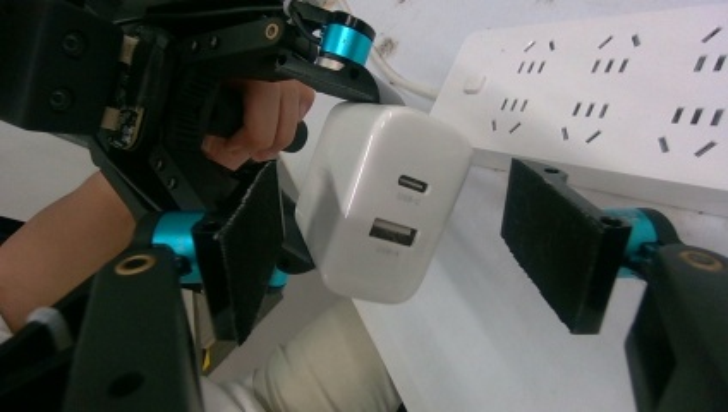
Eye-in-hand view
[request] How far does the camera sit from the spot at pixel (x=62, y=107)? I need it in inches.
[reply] 5.4 in or so.
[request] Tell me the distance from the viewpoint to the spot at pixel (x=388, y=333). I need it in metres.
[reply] 0.253 m.
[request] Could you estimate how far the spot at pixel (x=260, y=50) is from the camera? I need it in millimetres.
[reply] Somewhere near 128 mm.
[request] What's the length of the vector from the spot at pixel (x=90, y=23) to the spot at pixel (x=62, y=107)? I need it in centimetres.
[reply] Roughly 3.2 cm.
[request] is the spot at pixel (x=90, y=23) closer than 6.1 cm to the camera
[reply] No.
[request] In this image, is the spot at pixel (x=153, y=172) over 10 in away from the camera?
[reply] No.
